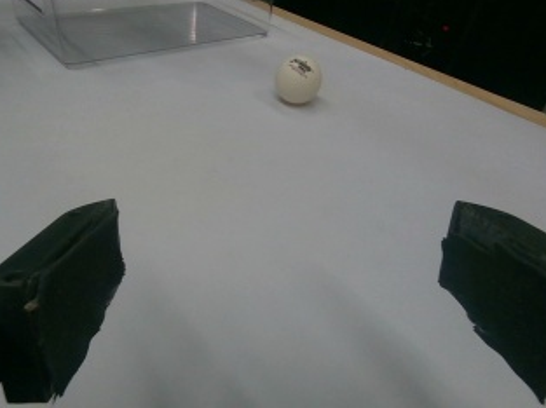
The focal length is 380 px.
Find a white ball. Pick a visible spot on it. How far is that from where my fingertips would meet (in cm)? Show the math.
Where the fingertips would meet: at (271, 227), depth: about 11.2 cm
White ball: at (300, 74), depth: about 30.3 cm
Ahead = object depth - fingertip depth = 30.3 - 11.2 = 19.1 cm
Right of the fingertips: about 3.9 cm
Down from the fingertips: about -10.9 cm
Total distance = sqrt(ahead^2 + right^2 + down^2) = sqrt(19.1^2 + 3.9^2 + (-10.9)^2) = 22.3 cm
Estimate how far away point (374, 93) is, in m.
0.367
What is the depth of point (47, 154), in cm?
24.2
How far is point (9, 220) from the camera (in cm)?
19.5
